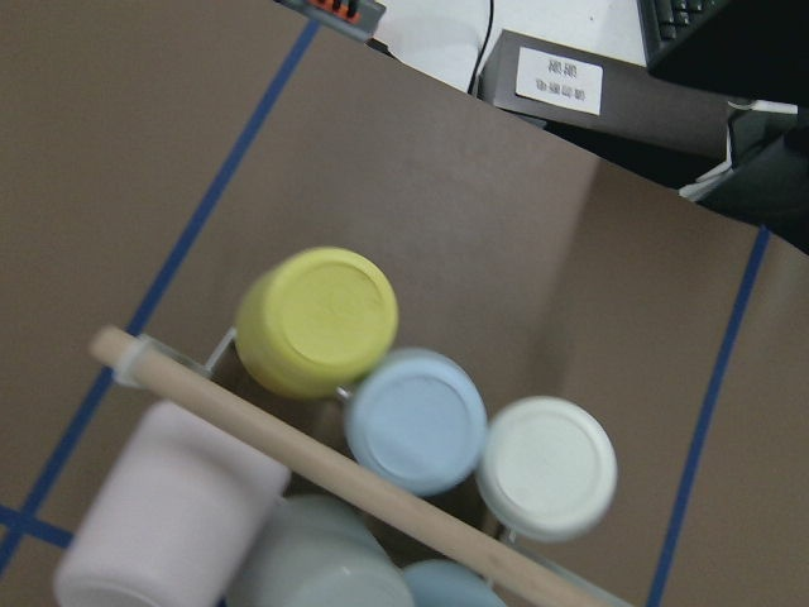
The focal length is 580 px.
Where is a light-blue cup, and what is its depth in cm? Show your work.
Pixel: (417, 411)
Edges: (360, 384), (478, 457)
Span in the image = √((478 − 360)² + (457 − 384)²) = 139 px
True span ≈ 5.8 cm
Depth = focal length × true span ÷ span in the image = 580 × 5.8 ÷ 139 = 24.2 cm
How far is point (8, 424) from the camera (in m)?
0.359
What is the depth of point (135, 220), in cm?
39.7
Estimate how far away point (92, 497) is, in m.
0.359
